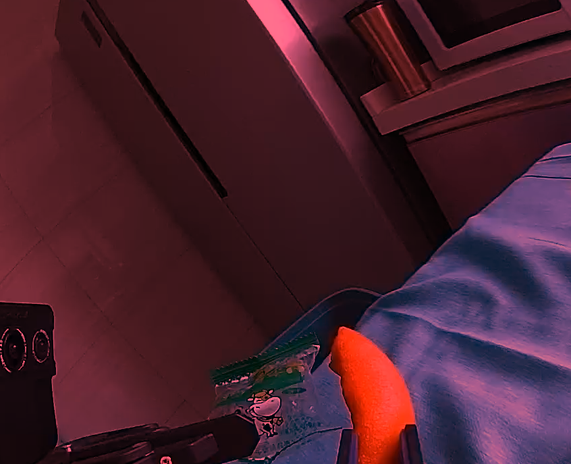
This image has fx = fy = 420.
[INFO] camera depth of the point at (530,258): 8.9 inches
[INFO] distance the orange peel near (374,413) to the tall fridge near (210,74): 34.5 inches
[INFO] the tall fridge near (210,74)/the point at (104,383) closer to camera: the tall fridge near (210,74)
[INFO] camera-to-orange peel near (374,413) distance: 4.5 inches
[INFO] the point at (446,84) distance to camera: 24.8 inches
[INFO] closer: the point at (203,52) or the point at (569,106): the point at (569,106)
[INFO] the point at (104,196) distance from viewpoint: 55.7 inches
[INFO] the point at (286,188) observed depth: 36.5 inches
